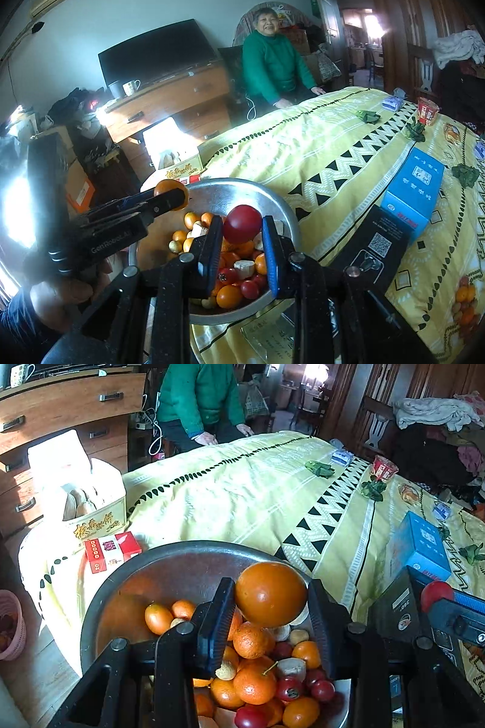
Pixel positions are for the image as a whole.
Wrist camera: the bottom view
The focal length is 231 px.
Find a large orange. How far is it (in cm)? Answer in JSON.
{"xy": [271, 593], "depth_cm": 10.2}
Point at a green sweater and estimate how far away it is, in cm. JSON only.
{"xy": [199, 383], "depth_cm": 97.4}
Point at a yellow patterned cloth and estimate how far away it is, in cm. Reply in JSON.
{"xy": [236, 493], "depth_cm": 56.8}
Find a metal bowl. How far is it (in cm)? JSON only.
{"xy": [98, 613], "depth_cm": 15.6}
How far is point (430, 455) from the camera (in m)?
1.30
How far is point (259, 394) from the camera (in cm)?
183.8
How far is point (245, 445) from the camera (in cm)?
88.7
